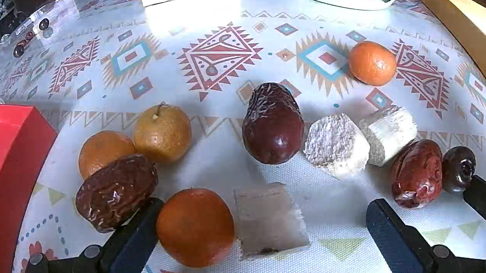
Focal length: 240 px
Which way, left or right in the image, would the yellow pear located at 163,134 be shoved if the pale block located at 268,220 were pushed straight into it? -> left
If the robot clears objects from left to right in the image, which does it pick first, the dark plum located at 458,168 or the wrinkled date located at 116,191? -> the wrinkled date
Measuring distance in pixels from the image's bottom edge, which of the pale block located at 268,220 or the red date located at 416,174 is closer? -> the pale block
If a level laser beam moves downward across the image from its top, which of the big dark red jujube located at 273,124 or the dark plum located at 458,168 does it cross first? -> the big dark red jujube
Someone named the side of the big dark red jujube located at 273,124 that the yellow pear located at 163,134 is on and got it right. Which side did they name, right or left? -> left
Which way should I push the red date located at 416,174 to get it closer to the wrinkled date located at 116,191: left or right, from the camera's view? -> left
